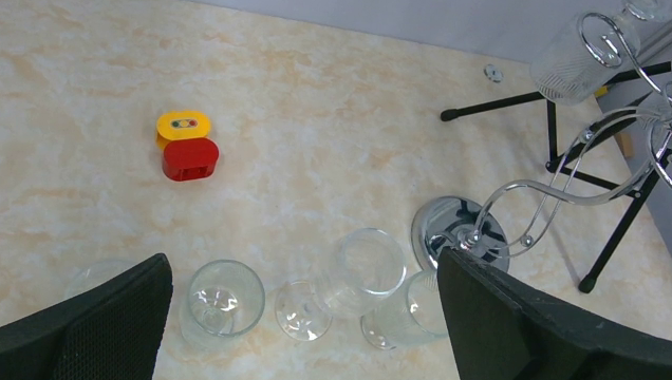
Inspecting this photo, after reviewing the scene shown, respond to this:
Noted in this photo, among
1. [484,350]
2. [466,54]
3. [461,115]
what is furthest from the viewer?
[466,54]

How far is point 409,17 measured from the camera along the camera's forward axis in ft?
2.56

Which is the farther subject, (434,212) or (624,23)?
(434,212)

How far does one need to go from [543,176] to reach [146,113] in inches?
24.93

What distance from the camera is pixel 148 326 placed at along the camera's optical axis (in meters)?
0.12

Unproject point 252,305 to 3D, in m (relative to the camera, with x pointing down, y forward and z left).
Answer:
(0.101, 0.391, 0.073)

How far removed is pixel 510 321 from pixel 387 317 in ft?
1.35

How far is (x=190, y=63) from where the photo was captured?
2.030 ft

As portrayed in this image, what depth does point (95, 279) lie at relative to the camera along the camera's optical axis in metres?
0.45

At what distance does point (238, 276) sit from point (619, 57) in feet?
1.19

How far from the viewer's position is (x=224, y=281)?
0.40 m

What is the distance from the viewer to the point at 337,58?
0.73 metres

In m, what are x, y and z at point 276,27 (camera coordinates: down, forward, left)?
(-0.253, 0.714, 0.094)

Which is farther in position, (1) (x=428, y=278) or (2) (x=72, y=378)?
(1) (x=428, y=278)

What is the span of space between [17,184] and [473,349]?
1.664 feet

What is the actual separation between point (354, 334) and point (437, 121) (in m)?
0.38

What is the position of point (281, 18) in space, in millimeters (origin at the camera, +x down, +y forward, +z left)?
(-272, 727, 87)

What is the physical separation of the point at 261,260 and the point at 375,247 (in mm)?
191

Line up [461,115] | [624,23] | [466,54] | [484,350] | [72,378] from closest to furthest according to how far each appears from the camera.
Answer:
[72,378]
[484,350]
[624,23]
[461,115]
[466,54]

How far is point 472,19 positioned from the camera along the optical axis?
809 millimetres

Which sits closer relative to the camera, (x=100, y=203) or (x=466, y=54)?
(x=100, y=203)

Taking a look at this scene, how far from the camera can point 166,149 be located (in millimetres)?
510

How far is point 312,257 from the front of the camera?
0.55 m
